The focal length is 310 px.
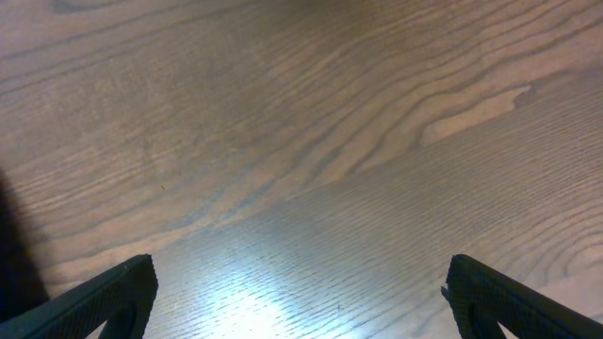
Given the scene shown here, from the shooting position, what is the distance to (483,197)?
30.5cm

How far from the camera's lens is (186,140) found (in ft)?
0.98

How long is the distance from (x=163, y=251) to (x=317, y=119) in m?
0.20

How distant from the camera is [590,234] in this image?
0.31 m

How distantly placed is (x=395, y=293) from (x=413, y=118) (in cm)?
17.7

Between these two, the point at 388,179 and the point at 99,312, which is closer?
the point at 99,312

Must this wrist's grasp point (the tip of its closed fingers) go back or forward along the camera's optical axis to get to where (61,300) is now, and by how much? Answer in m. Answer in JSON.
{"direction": "back", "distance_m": 0.030}

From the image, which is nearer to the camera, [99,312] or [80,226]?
[99,312]

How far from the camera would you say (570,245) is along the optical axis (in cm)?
30.7

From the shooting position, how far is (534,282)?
30.8 centimetres

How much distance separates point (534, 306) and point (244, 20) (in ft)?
1.01

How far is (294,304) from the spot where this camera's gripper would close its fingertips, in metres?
0.23

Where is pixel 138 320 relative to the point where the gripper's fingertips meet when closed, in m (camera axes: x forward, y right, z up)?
(-0.008, -0.045, -0.009)

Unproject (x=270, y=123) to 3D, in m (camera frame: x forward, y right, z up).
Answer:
(0.300, -0.027, 0.043)

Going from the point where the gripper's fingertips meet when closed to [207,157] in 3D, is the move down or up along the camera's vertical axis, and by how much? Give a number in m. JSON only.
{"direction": "up", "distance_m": 0.045}

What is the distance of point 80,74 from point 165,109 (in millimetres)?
90

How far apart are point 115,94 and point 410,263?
337 mm

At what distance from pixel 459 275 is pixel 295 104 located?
0.775 ft

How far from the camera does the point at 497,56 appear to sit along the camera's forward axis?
300mm

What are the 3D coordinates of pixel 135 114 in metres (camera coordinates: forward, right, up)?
(0.298, -0.160, 0.053)

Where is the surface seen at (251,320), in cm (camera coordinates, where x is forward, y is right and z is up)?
(30.6, -4.8, -15.4)

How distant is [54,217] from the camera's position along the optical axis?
301 mm

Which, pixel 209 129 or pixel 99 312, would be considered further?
pixel 209 129

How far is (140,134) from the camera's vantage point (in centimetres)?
29.9

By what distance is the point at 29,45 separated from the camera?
29.5 cm
